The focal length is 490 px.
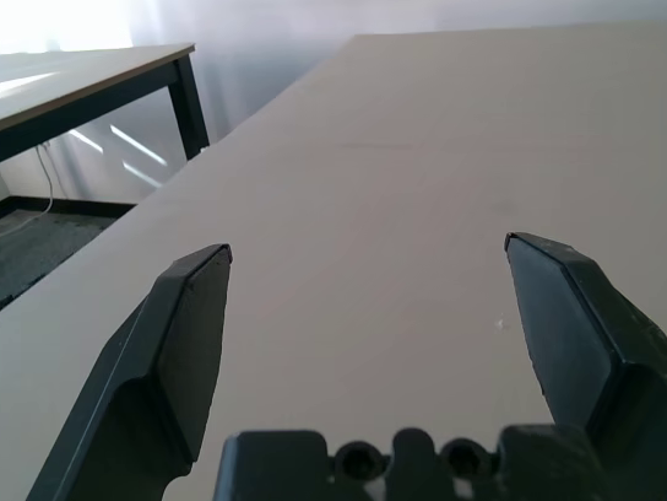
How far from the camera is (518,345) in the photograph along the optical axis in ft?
0.76

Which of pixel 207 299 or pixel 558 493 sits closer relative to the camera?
pixel 558 493

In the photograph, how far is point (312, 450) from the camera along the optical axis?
6.4cm

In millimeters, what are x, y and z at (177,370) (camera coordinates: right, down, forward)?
(-28, 21, 86)

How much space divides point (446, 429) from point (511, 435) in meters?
0.14

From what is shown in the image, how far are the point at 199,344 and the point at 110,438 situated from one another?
30 mm

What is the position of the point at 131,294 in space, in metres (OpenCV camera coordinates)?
(-0.119, 0.025, 0.286)

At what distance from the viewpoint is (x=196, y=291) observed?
0.328ft

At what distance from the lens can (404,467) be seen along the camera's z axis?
0.200 ft

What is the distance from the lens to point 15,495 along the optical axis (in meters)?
0.18

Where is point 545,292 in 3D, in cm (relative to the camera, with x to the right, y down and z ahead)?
(4.4, 0.9, 10.2)

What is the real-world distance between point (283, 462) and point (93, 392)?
33 millimetres

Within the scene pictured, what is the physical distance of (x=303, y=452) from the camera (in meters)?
0.06

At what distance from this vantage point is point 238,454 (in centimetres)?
6.4

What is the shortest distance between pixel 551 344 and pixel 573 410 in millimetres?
15

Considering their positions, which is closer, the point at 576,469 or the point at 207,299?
the point at 576,469

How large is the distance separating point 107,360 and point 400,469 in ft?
0.17

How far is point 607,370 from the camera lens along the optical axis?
77 millimetres

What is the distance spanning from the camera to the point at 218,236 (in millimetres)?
338
